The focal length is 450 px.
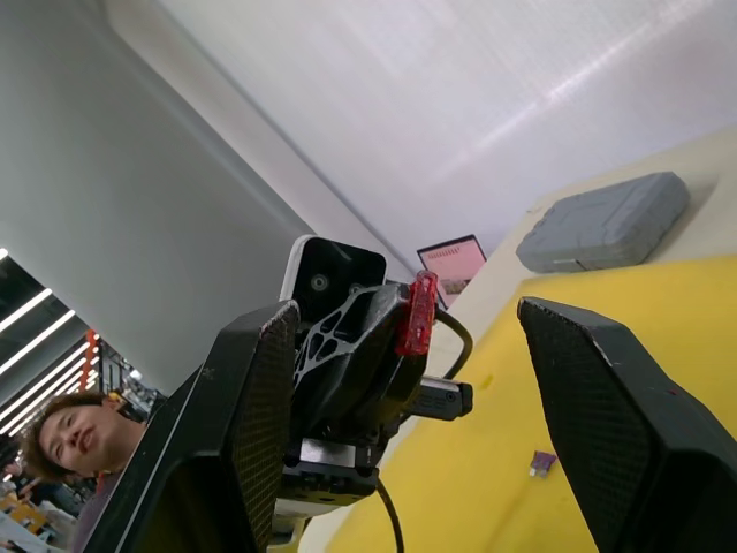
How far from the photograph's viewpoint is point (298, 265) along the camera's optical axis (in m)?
0.194

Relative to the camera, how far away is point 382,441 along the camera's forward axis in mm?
162

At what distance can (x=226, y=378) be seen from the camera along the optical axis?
6.6 centimetres

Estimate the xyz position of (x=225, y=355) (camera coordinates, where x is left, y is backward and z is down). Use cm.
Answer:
(2.3, -7.1, 1.3)

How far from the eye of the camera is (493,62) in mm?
846

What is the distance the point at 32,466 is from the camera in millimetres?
966

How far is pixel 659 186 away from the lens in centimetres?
52.5

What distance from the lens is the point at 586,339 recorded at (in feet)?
0.246

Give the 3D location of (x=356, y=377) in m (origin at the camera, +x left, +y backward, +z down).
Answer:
(0.004, -0.124, 0.028)

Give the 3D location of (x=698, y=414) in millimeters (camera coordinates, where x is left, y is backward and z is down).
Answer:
(-44, -61, 19)

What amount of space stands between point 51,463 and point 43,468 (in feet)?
0.075

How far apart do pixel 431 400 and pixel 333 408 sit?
68mm

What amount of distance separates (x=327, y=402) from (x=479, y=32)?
851 millimetres

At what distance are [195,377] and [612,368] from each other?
64mm

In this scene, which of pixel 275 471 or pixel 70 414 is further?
pixel 70 414

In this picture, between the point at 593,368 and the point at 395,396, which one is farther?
the point at 395,396

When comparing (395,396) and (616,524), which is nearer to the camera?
(616,524)

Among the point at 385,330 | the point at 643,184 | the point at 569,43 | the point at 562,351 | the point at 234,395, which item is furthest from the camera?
the point at 569,43

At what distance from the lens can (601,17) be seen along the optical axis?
2.234 ft

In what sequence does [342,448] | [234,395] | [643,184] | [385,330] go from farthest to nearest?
[643,184]
[342,448]
[385,330]
[234,395]

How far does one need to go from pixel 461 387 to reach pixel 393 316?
0.338 ft

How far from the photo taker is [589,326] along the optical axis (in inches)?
3.01

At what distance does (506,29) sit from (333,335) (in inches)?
32.03
